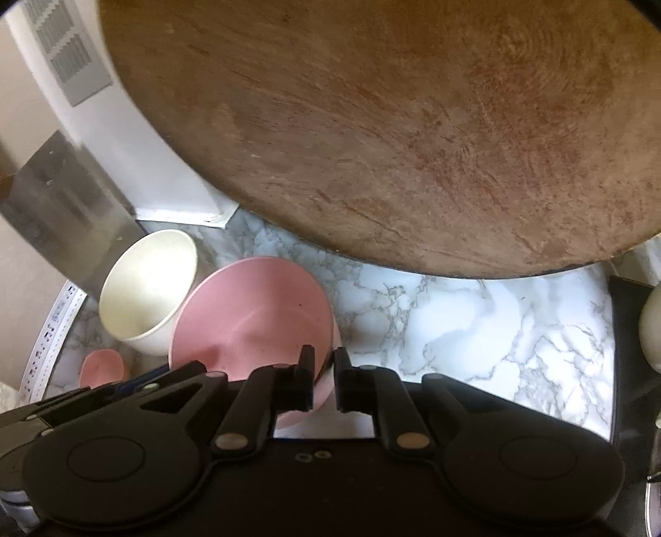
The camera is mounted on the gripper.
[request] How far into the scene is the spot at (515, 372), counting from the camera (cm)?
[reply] around 19.1 cm
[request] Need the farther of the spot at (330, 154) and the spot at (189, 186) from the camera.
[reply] the spot at (189, 186)
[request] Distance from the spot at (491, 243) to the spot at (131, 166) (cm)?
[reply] around 30.6 cm
